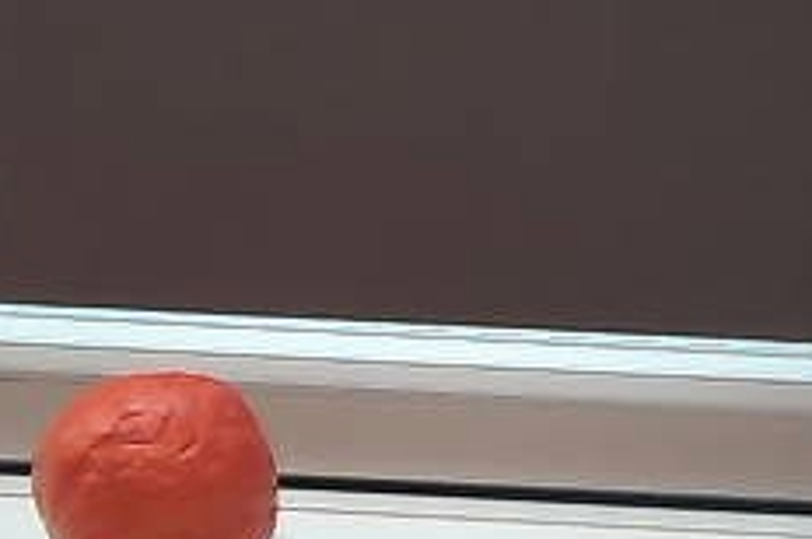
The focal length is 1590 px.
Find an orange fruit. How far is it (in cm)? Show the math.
Pixel: (152, 470)
Edge pixels: (33, 491), (274, 491)
Apparent span = 274 − 33 = 241 px
Actual span ≈ 7.0 cm
Distance from the camera = focal length × actual span / apparent span = 1590 × 7.0 / 241 = 46.2 cm
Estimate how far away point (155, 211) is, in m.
0.660
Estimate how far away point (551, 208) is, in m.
0.654
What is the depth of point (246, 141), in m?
0.647
